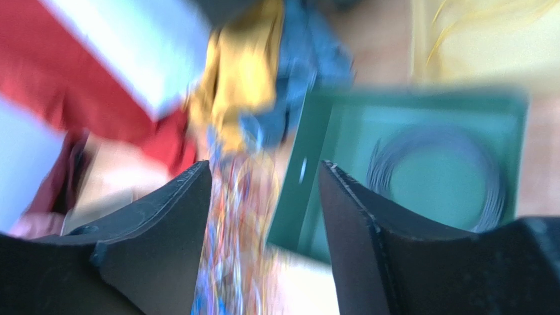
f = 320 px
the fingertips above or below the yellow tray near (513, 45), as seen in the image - below
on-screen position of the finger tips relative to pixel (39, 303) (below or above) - above
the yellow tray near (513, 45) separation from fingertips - 32.1 cm
